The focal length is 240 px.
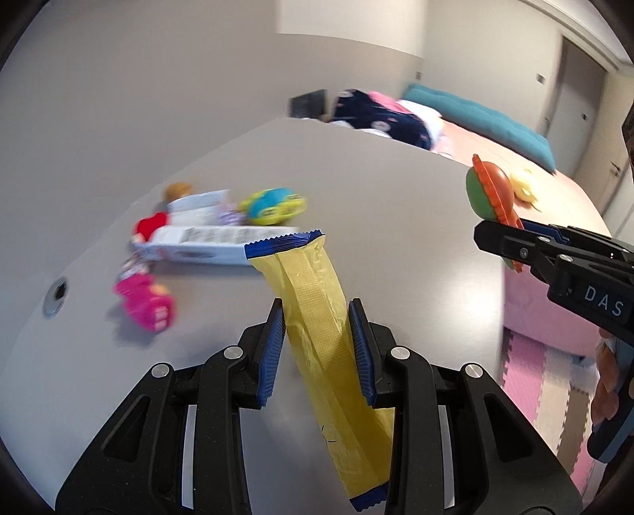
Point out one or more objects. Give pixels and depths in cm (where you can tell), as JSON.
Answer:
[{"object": "red heart", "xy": [149, 226], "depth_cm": 22.8}, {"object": "white carton", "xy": [206, 244], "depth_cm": 20.3}, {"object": "pink toy", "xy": [145, 305], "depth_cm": 15.3}, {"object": "round metal grommet", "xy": [56, 295]}, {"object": "grey table", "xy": [396, 206], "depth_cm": 29.4}, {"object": "yellow-blue frog toy", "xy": [274, 204], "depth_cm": 24.4}]

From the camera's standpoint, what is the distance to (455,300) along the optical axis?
0.671 feet

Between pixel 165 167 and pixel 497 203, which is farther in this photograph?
pixel 165 167

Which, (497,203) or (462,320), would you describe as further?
(462,320)

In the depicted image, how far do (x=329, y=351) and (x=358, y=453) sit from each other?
5.0 cm

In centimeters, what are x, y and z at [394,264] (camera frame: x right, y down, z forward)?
(7.4, 1.1, 23.3)

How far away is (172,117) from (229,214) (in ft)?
0.762

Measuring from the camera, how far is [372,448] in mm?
76

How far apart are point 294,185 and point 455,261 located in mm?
222

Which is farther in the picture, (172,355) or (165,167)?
(165,167)

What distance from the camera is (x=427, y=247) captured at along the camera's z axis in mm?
249

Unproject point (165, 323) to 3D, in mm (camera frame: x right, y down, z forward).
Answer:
(-125, 57, 166)

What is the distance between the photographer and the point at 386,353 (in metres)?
0.076

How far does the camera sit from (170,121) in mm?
295

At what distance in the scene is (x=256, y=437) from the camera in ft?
0.424

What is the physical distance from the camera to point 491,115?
4.435 feet

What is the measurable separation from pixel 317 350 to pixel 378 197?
0.250 meters

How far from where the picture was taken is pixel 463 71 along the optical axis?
176.2 cm
